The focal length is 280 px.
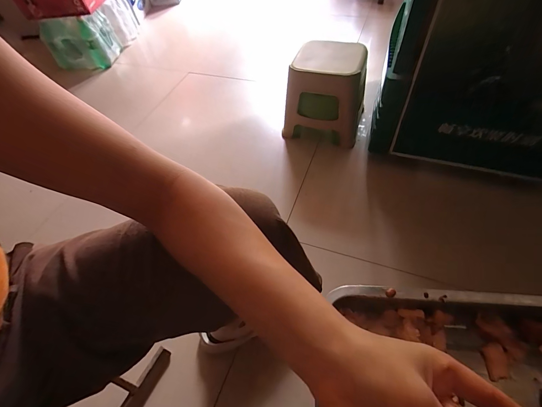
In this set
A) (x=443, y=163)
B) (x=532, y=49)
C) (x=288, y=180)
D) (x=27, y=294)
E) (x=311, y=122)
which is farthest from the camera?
(x=288, y=180)

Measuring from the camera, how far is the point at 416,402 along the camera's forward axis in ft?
0.561

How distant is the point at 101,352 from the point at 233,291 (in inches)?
11.23

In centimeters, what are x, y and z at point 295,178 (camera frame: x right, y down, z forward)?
(10.5, -10.7, 121.9)

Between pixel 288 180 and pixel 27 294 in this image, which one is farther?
pixel 288 180

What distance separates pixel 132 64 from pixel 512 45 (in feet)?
6.214

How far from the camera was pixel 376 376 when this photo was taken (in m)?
0.179

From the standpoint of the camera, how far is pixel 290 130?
43.83 inches

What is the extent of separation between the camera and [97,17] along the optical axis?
1696 millimetres

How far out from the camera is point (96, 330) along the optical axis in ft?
1.209

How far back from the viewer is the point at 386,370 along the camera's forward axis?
18.0 cm

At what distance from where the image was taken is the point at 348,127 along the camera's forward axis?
1016mm

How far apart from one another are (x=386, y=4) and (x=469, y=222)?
1.565 metres

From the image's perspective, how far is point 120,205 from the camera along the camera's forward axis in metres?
0.271

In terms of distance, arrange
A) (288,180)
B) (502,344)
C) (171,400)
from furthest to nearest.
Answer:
(288,180) > (171,400) > (502,344)

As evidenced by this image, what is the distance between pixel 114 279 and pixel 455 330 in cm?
40.4

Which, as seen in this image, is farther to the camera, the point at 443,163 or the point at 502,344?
the point at 443,163

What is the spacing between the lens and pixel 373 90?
4.401ft

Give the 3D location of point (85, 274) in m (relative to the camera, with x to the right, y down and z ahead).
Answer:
(-0.230, 0.089, 0.351)

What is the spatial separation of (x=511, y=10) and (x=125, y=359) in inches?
36.66

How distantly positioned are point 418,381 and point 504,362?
0.579 ft

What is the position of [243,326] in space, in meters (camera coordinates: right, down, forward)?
(-0.061, 0.273, 0.626)

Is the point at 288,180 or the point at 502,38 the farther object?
the point at 288,180
